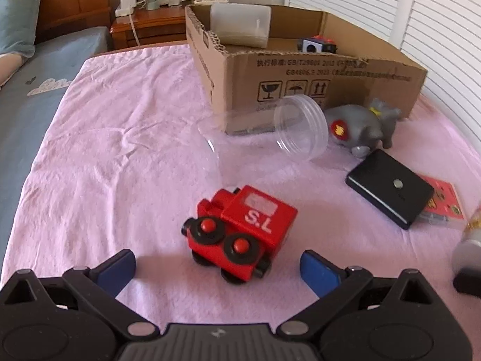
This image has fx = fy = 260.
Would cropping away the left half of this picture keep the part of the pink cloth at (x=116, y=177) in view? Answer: No.
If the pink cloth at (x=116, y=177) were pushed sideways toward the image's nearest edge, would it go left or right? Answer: Left.
